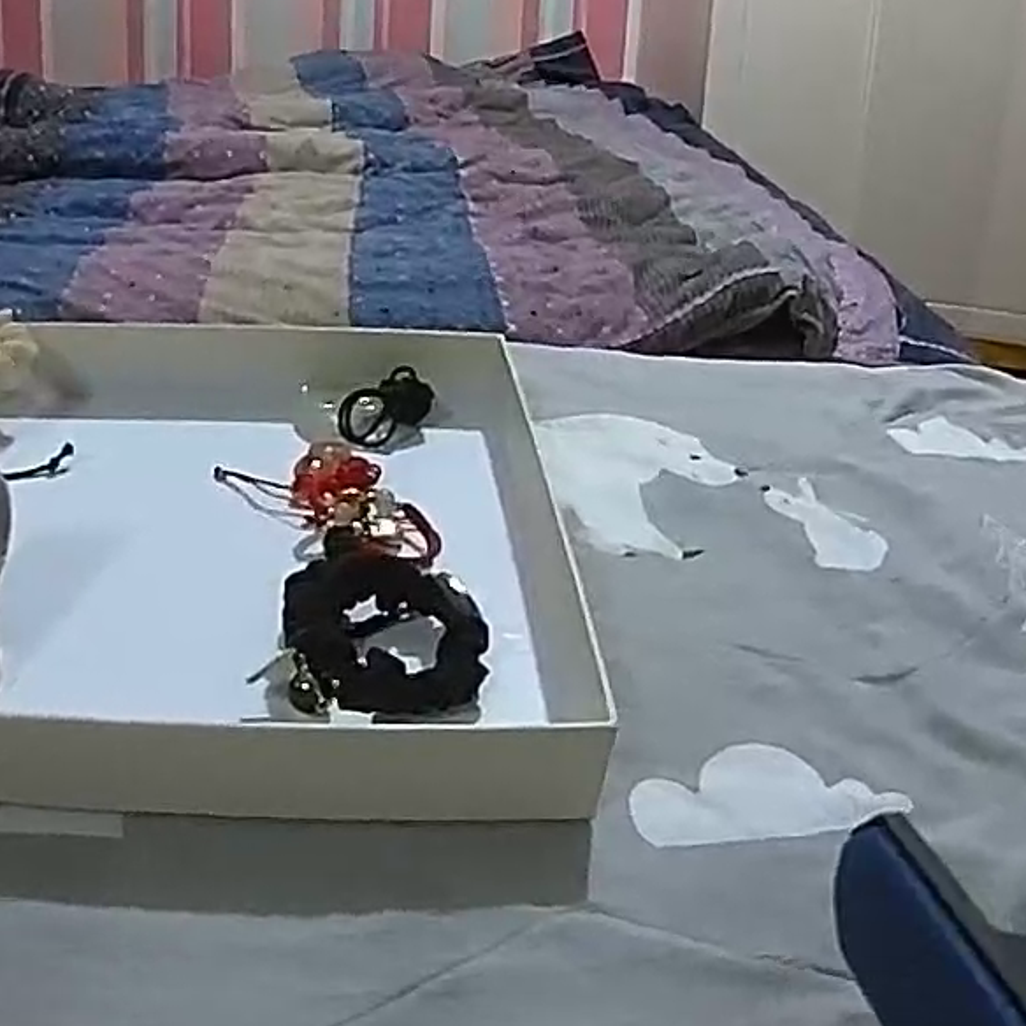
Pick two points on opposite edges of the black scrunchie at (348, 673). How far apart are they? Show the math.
Real size ≈ 5.8 cm
Opposite edges: (283, 625), (487, 625)
Size in the image = 487 - 283 = 204 px
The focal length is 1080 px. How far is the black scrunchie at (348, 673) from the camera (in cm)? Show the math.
Depth = focal length × real size / size in the image = 1080 × 5.8 / 204 = 30.7 cm
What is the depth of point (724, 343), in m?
1.144
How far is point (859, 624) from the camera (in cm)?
33.6
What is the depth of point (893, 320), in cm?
116.3
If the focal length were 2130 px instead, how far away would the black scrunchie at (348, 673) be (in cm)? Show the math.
Depth = focal length × real size / size in the image = 2130 × 5.8 / 204 = 60.6 cm
